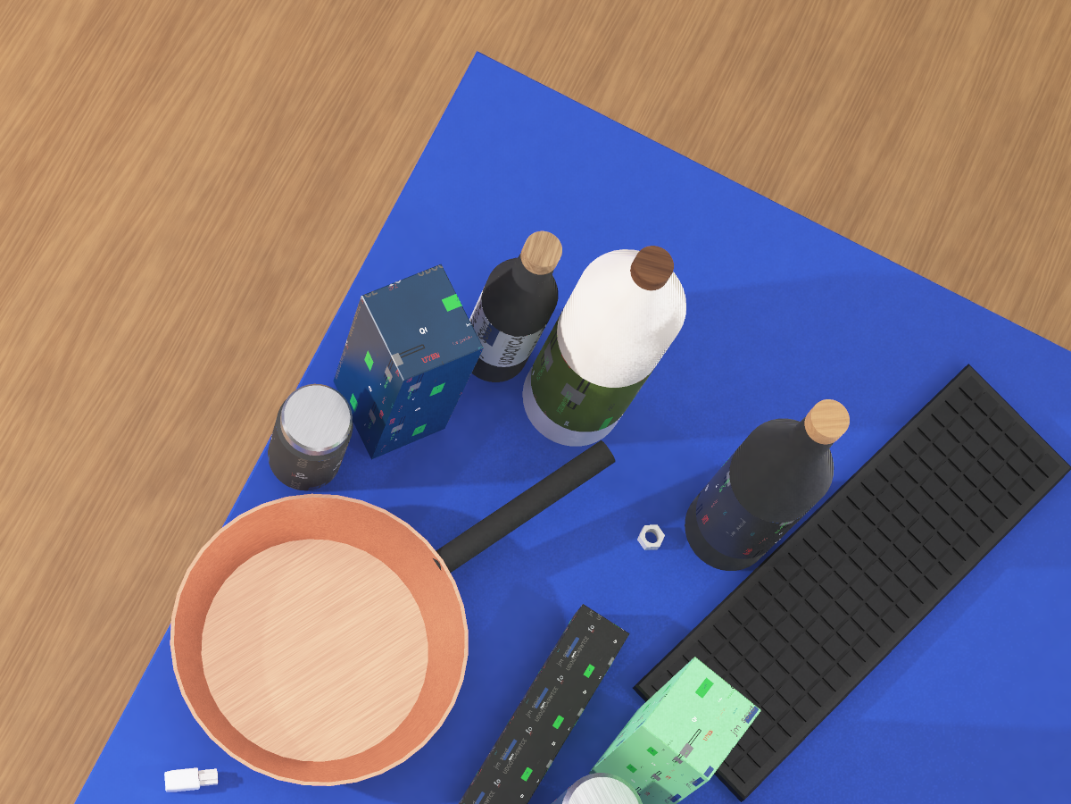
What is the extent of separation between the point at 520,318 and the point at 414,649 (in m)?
0.288

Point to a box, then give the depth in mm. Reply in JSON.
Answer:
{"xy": [679, 735], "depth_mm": 1862}

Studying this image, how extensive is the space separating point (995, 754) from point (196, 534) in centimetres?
101.8

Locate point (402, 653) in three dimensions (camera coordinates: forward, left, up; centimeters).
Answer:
(204.2, 11.0, -20.7)

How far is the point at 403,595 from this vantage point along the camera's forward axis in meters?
2.058

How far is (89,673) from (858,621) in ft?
3.154

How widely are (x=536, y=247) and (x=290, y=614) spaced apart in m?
0.371

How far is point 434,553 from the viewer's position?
2.031 meters

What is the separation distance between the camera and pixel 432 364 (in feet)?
6.281

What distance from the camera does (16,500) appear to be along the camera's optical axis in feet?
8.982

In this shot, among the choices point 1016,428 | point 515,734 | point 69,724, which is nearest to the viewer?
point 515,734

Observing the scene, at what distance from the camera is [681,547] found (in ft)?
6.958

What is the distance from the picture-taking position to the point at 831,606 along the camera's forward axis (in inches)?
83.08

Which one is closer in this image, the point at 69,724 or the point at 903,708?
the point at 903,708

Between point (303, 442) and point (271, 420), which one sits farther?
point (271, 420)

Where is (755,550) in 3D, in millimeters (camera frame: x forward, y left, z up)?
(2062, -183, -123)

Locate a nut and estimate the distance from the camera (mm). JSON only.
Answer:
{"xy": [654, 531], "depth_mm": 2114}

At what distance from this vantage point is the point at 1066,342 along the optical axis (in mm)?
3041

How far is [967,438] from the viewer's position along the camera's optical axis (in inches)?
86.14
